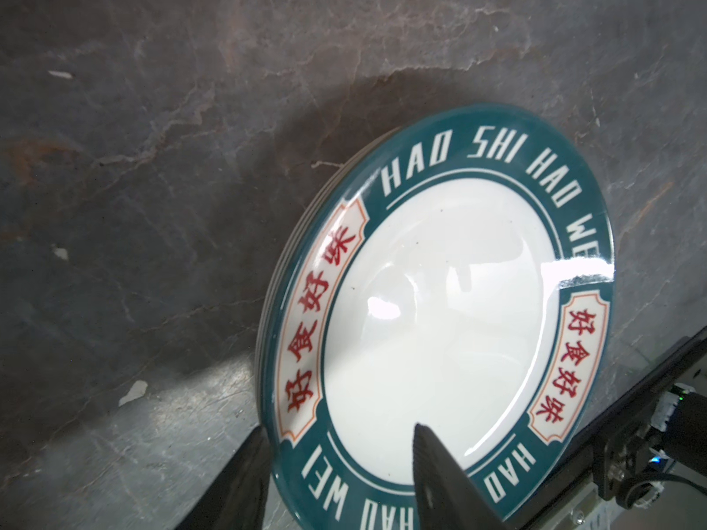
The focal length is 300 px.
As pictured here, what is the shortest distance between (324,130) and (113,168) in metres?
0.080

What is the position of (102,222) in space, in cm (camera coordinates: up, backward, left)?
(1.4, -10.0, 8.8)

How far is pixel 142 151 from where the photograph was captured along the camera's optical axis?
102 millimetres

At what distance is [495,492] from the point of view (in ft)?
0.552

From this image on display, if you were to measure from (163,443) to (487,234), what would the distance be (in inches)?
6.72

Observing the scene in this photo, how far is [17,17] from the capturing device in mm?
85

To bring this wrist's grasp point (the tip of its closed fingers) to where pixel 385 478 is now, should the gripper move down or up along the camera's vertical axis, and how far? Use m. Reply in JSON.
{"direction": "down", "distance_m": 0.045}

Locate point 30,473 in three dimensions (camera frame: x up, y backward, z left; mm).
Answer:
(-70, -101, 117)

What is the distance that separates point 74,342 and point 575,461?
0.359 m

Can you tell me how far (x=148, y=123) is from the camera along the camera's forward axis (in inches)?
4.00

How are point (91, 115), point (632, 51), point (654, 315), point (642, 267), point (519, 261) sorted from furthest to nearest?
point (654, 315) → point (642, 267) → point (632, 51) → point (519, 261) → point (91, 115)

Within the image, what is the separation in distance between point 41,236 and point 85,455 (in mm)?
78

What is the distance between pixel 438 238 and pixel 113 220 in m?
0.130

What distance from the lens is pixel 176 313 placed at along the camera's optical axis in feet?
0.373

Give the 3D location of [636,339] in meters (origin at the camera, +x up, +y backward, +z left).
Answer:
(-0.063, -0.277, -0.256)

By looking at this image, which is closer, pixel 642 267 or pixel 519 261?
pixel 519 261

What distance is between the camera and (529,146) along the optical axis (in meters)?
0.135

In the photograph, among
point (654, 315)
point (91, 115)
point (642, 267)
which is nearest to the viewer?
point (91, 115)

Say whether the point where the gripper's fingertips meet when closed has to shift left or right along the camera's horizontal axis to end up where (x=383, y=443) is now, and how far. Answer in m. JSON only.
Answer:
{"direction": "right", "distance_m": 0.019}

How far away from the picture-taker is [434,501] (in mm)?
73

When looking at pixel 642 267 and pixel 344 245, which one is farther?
pixel 642 267

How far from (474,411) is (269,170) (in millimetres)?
162

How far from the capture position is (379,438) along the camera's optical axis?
0.467 ft

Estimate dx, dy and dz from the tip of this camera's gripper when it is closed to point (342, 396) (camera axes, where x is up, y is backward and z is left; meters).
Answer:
(-0.002, -0.037, 0.000)

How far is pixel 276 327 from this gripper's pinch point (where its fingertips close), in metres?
0.039

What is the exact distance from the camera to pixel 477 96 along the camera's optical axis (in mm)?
160

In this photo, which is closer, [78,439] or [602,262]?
[78,439]
